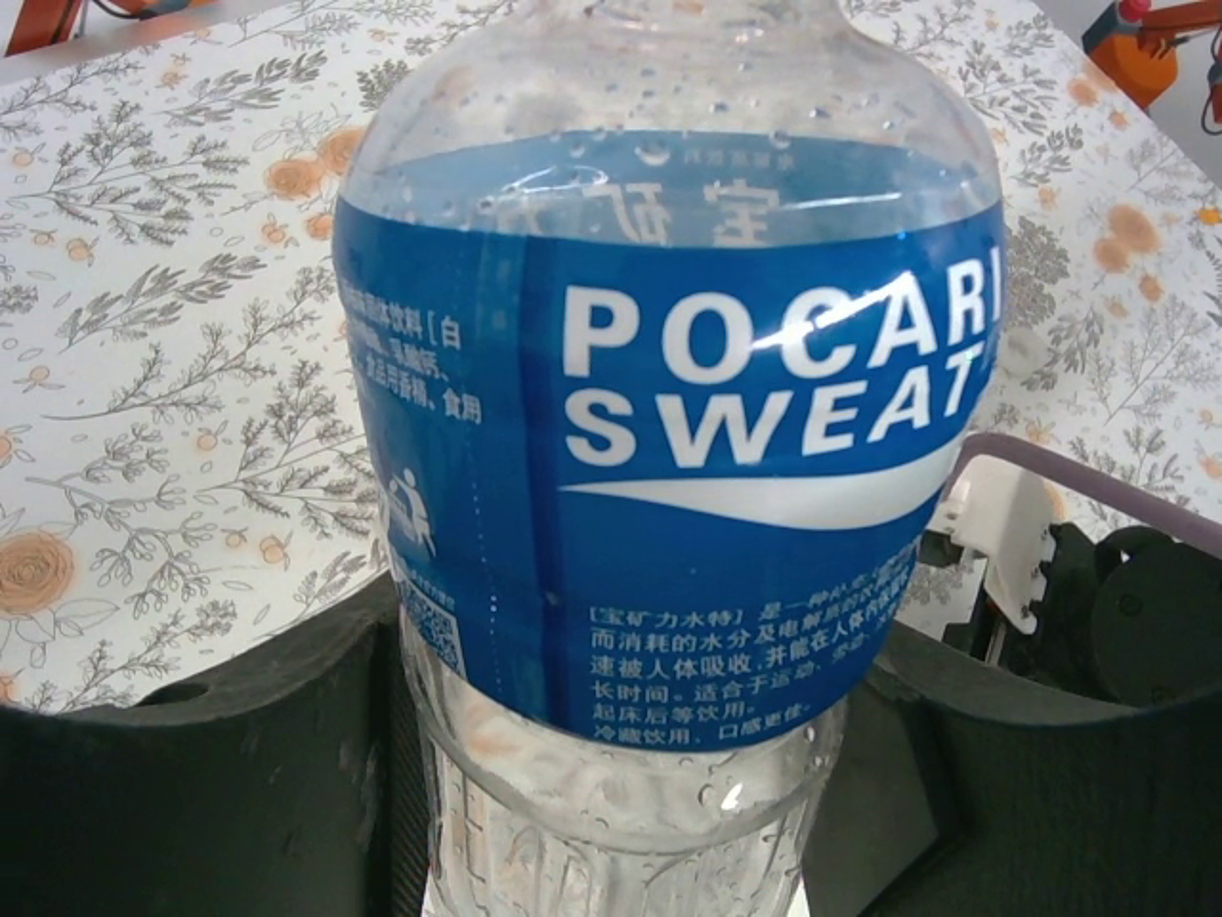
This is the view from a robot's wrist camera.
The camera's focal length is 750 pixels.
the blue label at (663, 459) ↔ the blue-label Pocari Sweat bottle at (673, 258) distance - 1.4 cm.
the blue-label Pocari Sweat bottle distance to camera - 5.0 cm.
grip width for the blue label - 5.1 cm.
